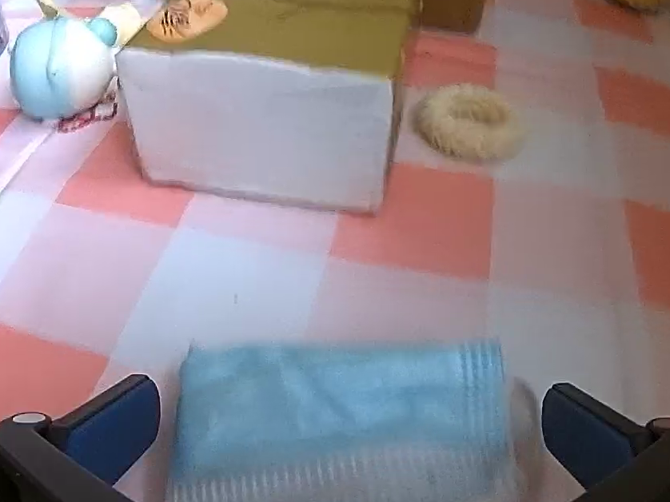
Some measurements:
A gripper closing on the cream scrunchie at [468, 122] needs an opening of about 4.7 centimetres.
The range from the camera to the cardboard box at [260, 82] is 18.3 centimetres.
Seen from the camera, of the small pale blue plush toy at [64, 57] and the blue face mask at [295, 444] the further one is the small pale blue plush toy.
The distance from the cardboard box at [260, 82] to the small pale blue plush toy at [64, 57] is 10.5 centimetres.
